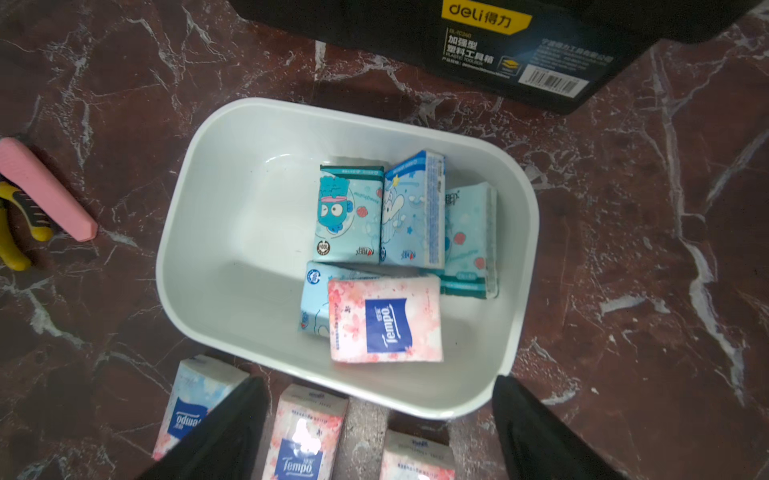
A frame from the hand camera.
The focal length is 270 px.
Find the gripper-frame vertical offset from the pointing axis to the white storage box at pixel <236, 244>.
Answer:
down by 3.0 cm
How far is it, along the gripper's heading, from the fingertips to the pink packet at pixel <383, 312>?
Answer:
7.3 cm
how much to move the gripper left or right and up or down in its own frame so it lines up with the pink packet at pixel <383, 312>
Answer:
right by 0.2 cm and down by 3.1 cm
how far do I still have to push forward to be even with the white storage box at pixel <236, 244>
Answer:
15.6 cm
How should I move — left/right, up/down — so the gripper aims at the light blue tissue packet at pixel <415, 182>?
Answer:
right by 2.4 cm and up by 3.6 cm
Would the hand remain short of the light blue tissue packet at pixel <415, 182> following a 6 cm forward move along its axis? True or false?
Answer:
true
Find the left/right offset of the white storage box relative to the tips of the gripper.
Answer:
left by 13.2 cm
